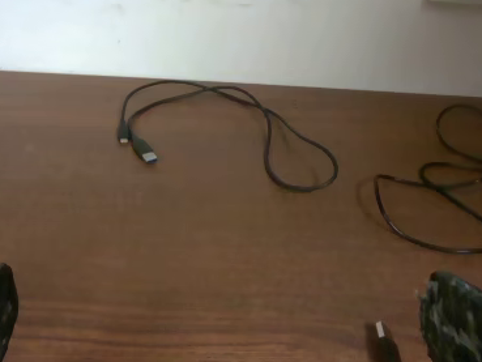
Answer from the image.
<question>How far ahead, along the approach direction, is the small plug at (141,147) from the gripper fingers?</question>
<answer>Approx. 0.329 m.</answer>
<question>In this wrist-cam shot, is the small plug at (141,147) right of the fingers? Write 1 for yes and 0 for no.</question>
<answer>0</answer>
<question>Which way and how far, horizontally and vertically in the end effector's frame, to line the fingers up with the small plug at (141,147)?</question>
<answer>0.089 m to the left, 0.128 m down.</answer>
